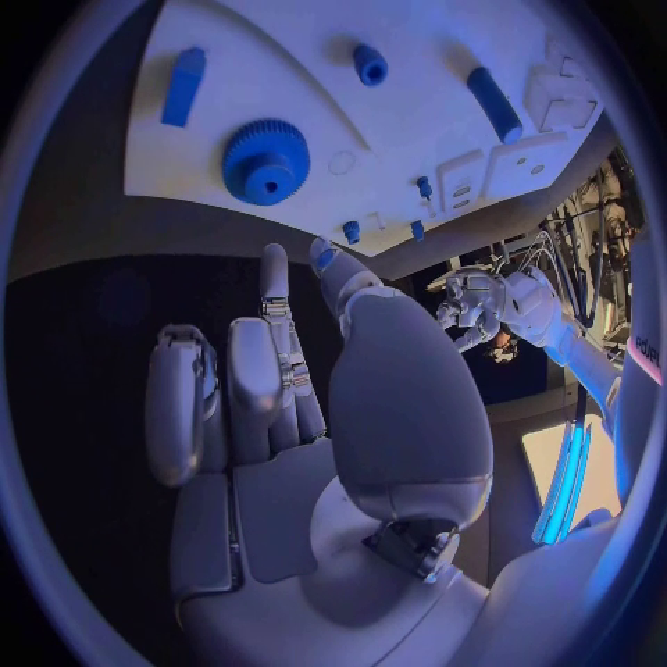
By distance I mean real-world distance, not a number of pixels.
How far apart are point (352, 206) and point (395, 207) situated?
6.4cm

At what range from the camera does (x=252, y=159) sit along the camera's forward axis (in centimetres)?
9.0

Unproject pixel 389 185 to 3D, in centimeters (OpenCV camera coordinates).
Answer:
(6.4, -12.6, 16.7)

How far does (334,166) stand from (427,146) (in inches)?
3.29

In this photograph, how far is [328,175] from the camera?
0.457ft

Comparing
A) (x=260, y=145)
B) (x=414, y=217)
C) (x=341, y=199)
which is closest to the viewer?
(x=260, y=145)

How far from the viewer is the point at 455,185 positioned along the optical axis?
0.16 metres

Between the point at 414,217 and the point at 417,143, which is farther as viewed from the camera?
the point at 414,217

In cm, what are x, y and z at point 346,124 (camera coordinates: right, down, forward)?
(1.2, -11.2, 9.4)

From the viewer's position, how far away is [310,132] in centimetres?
9.6

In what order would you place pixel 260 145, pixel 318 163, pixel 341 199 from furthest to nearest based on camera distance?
pixel 341 199
pixel 318 163
pixel 260 145

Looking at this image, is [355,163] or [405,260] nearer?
[355,163]

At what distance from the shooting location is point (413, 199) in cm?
19.9

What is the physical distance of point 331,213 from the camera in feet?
0.64

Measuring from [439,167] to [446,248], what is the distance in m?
0.39

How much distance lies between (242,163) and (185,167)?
0.145 feet

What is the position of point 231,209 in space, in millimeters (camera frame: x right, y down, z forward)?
(-90, -93, 144)

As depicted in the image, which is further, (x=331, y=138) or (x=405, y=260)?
(x=405, y=260)

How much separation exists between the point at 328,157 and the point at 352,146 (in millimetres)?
19

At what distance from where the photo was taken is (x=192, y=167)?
3.43 inches

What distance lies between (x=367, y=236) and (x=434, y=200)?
0.11m

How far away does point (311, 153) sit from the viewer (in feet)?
0.37

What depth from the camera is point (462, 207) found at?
0.22 metres
